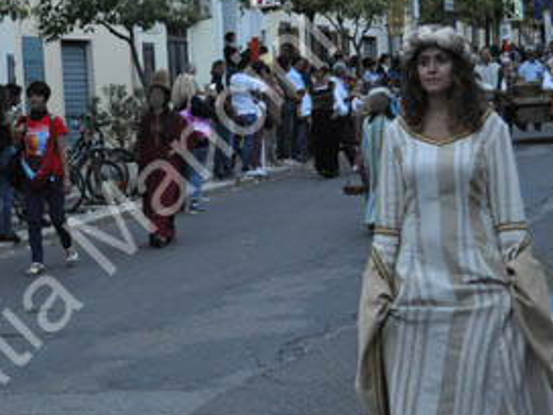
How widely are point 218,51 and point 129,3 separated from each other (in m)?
13.1

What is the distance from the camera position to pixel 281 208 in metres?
19.2

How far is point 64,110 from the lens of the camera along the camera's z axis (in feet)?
96.9

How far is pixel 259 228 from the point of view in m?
17.0

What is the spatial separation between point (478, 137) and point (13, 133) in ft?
36.2

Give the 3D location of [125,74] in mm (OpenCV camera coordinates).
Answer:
(-3183, -2806, 32565)

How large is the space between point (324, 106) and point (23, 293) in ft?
35.7

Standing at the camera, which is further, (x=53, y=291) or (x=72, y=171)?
(x=72, y=171)

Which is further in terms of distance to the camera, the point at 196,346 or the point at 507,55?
the point at 507,55

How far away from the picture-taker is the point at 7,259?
16356 millimetres

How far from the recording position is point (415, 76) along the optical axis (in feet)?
19.8

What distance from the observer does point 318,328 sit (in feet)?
33.7

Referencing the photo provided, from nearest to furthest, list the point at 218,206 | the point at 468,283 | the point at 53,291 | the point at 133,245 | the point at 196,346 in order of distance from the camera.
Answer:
the point at 468,283 → the point at 196,346 → the point at 53,291 → the point at 133,245 → the point at 218,206

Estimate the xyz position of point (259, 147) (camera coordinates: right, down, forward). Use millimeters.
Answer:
(-285, -964, 25104)

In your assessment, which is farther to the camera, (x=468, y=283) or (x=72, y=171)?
(x=72, y=171)

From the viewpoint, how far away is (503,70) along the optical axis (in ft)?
96.8

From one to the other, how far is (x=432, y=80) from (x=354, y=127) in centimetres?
1902

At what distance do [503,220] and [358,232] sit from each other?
10.1 meters

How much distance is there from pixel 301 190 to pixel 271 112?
4.23m

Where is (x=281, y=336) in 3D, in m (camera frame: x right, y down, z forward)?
(0.03, 0.83, 10.03)

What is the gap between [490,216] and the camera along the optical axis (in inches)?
233

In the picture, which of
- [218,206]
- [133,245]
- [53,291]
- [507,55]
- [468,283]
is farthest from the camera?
[507,55]

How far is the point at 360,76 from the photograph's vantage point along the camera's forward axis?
27.3 m
